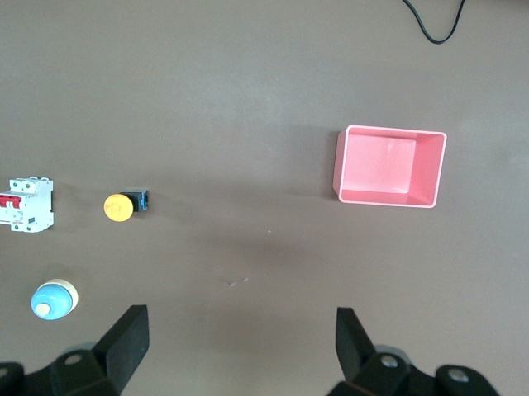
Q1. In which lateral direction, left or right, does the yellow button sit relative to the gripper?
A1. Left.

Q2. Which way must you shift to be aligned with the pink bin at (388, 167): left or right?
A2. Right.

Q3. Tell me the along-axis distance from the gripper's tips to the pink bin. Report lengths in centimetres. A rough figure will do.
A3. 36 cm.

